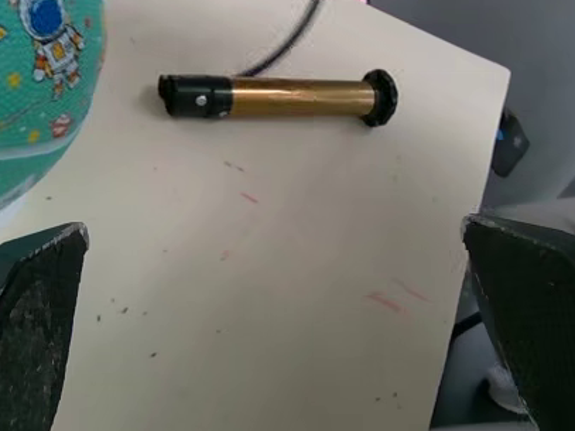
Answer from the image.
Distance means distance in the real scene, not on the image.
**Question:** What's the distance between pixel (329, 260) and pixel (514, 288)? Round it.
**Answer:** roughly 22 cm

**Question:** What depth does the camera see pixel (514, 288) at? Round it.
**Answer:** roughly 9 cm

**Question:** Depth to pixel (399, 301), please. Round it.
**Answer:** roughly 31 cm

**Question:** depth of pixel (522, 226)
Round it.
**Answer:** roughly 9 cm

